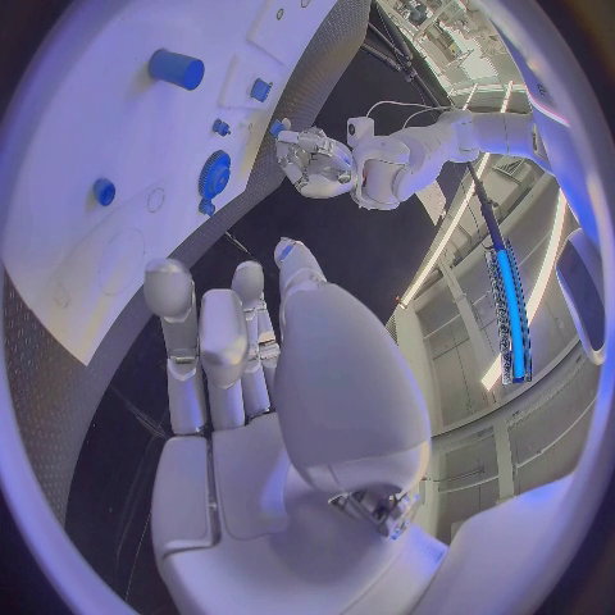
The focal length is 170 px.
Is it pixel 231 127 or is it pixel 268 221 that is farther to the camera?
pixel 268 221

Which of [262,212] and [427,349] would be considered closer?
[262,212]

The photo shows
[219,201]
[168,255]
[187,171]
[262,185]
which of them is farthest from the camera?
[262,185]

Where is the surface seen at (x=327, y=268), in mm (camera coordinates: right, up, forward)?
(169, 193, 1080)

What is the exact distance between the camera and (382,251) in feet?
3.39

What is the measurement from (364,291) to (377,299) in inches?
4.45

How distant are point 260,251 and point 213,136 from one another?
0.87 meters

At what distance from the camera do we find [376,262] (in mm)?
1057

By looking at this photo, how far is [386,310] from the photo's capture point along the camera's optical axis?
1.18 metres

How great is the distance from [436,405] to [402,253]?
1.90 meters

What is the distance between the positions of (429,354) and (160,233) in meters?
3.16

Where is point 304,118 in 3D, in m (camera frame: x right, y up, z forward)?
(0.011, 0.476, 0.423)

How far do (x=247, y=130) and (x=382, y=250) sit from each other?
1.02 meters

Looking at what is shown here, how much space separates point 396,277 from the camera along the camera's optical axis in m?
1.09

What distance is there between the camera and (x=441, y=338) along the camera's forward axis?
2.16 metres

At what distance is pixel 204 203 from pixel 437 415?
107.76 inches

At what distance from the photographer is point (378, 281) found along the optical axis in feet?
3.61

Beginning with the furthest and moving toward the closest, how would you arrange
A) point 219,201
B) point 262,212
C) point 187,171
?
point 262,212
point 219,201
point 187,171

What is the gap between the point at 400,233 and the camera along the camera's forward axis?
0.99 meters

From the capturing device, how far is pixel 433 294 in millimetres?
2416

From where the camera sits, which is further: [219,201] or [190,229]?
[219,201]

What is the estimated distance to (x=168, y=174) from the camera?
0.431ft

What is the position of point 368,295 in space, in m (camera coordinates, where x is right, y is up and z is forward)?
(0.467, 0.061, 1.139)
